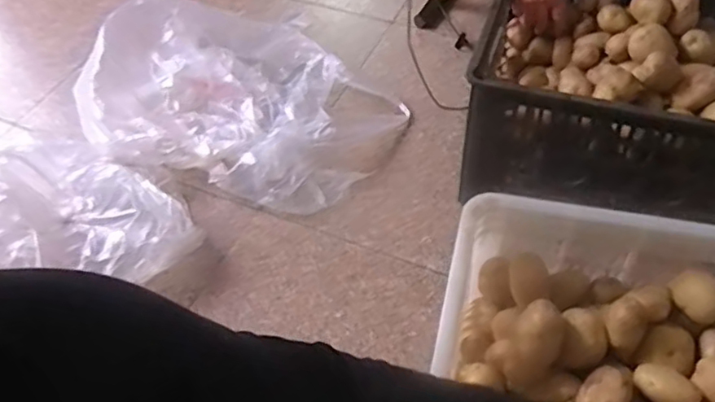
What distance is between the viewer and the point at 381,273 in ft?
3.370

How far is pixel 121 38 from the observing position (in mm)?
1268

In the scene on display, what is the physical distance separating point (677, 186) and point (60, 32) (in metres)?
1.395

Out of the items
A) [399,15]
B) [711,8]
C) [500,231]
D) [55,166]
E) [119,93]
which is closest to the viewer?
[500,231]

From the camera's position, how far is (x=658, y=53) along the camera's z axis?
87.6cm

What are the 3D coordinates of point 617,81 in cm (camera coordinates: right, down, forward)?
(38.1, -17.5, 88.6)

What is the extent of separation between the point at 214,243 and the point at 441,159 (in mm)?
452

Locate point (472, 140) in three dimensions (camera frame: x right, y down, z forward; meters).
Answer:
(0.185, -0.097, 0.979)

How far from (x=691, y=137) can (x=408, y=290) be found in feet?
1.560

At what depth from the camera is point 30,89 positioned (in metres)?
1.384

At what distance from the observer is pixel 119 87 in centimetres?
127.0

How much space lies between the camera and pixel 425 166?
1.181 meters

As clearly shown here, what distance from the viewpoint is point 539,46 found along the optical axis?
1093 mm

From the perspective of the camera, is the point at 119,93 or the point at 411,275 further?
the point at 119,93

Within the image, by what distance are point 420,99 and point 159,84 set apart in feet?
1.789

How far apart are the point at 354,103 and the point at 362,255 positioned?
39.7 centimetres

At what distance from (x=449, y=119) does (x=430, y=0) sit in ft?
1.279

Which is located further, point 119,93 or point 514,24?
point 119,93

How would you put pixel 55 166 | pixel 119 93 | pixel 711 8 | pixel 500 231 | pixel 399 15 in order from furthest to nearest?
pixel 399 15 → pixel 119 93 → pixel 55 166 → pixel 711 8 → pixel 500 231

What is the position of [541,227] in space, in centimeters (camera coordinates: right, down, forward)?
(22.4, 3.2, 73.7)

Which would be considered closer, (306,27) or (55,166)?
(55,166)

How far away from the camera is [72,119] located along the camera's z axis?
1.342 meters

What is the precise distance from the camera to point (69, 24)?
1524 millimetres
